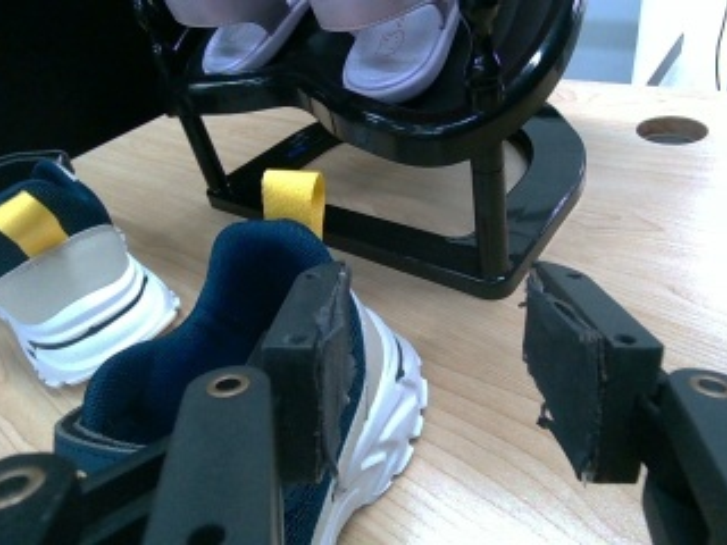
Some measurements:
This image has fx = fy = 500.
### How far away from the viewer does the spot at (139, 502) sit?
2.5 in

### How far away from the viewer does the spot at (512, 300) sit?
10.4 in

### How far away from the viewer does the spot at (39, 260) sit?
9.9 in

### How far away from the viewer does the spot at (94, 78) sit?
25.4 in

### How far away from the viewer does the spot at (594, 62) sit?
61.0 in

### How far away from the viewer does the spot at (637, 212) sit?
11.8 in

